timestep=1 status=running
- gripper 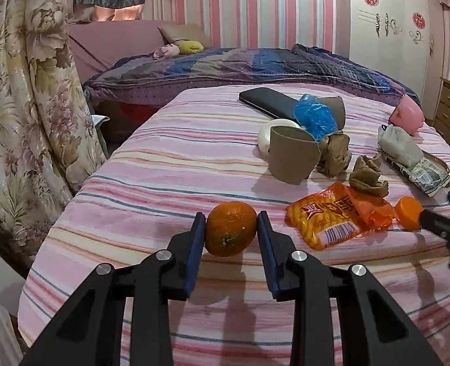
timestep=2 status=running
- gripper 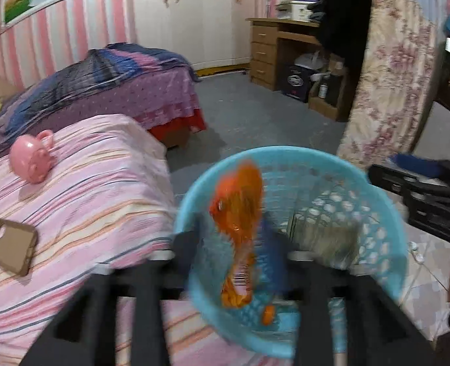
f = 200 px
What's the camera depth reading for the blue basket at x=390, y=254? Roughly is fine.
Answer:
around 157 mm
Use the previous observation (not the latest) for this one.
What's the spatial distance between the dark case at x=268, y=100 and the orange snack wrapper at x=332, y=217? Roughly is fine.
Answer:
around 281 mm
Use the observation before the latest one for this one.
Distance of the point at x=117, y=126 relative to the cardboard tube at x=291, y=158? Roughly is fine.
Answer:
around 1329 mm
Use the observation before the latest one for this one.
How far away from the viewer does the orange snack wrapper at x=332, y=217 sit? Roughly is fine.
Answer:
around 148 mm
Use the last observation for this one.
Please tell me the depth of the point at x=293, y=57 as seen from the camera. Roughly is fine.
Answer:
around 1595 mm
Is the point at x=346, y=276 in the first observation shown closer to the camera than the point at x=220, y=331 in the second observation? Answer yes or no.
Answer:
yes
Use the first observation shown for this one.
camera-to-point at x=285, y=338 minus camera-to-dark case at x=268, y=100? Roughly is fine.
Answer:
around -263 mm
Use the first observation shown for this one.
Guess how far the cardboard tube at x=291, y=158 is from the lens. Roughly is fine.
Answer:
around 188 mm
